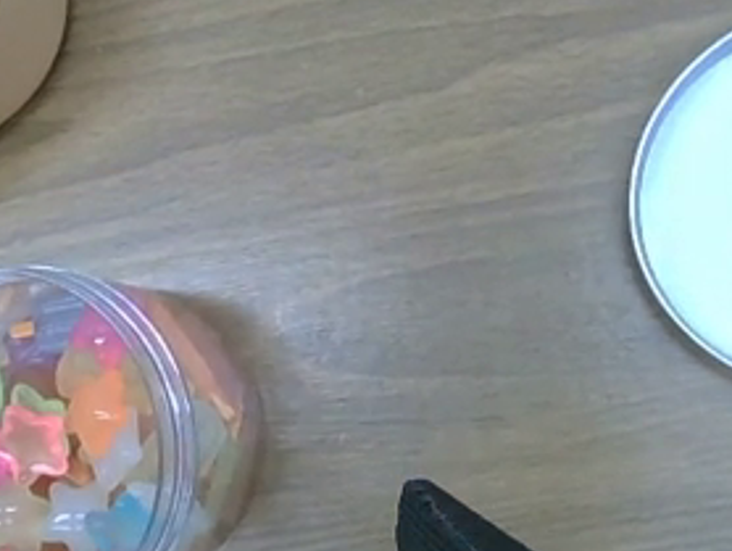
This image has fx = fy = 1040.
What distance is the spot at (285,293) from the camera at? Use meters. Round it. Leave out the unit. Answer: 0.27
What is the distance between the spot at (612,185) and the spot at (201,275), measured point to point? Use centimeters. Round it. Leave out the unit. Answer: 10
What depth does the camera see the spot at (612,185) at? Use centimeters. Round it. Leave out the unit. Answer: 26
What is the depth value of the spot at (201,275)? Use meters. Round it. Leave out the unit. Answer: 0.28
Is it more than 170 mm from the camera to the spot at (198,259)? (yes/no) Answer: yes
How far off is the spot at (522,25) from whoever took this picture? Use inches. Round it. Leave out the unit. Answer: 10
